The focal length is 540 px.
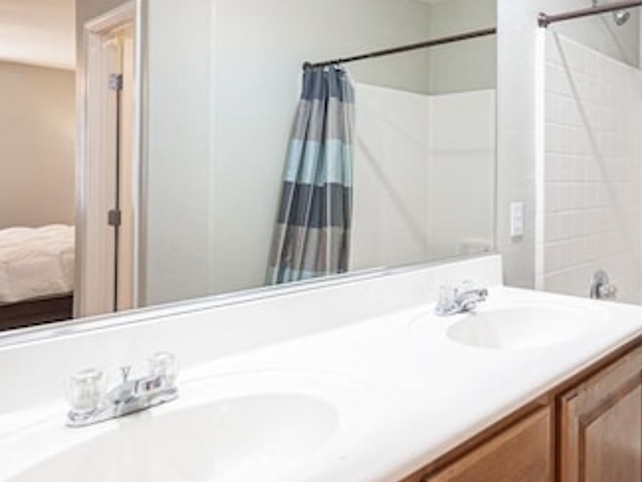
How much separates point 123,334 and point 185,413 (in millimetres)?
204

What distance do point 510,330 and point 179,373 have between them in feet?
2.83

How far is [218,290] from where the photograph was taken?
116 cm

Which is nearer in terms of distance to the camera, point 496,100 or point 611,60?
point 496,100

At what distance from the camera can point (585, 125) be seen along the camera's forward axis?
2.04 metres

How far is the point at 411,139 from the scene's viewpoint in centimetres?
153

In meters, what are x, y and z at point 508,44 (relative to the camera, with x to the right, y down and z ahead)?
(0.63, -0.66, 1.69)

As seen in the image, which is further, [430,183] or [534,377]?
[430,183]

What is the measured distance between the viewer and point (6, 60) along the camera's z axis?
93 cm

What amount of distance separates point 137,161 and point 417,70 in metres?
0.83

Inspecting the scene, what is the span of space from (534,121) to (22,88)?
151cm

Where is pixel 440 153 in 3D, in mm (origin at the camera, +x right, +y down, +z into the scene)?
(370, -267, 1598)

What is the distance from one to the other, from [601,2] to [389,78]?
1358mm

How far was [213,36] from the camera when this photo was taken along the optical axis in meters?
1.12

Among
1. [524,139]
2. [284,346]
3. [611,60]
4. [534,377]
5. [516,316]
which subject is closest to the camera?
[534,377]

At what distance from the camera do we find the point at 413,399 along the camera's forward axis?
0.86m

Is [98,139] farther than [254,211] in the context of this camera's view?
No

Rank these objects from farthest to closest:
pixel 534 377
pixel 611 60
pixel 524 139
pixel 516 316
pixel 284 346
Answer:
pixel 611 60
pixel 524 139
pixel 516 316
pixel 284 346
pixel 534 377

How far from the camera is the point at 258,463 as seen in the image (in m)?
0.93

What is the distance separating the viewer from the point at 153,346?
1050 mm

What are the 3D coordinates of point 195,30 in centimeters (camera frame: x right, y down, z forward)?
(-24, -42, 109)

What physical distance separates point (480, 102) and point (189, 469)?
1.28 m

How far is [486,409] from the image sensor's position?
82 centimetres
